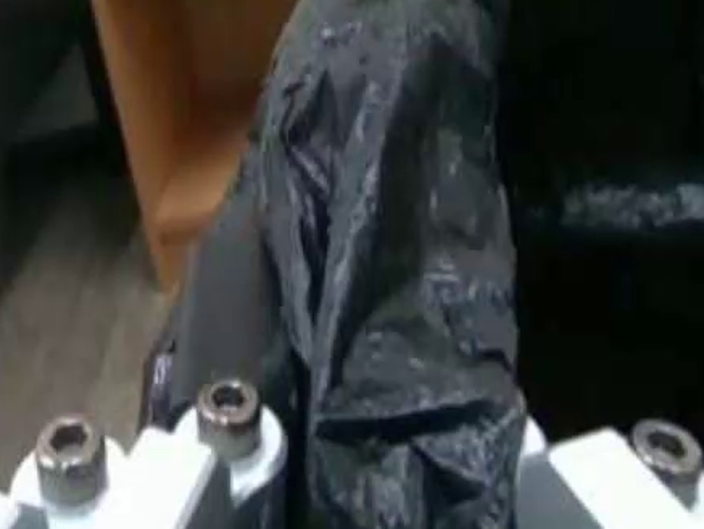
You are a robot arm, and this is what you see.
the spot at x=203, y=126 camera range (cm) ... 96.8
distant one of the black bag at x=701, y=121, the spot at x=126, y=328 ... spot at x=126, y=328
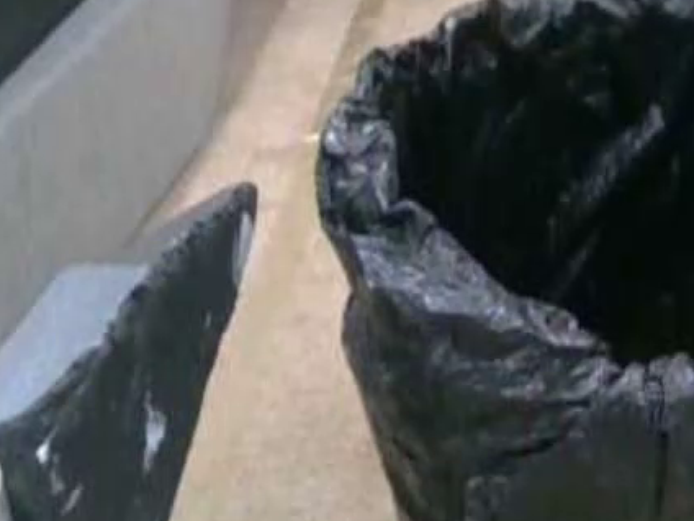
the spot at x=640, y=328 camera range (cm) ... 45.2
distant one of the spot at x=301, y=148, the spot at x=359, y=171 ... spot at x=301, y=148
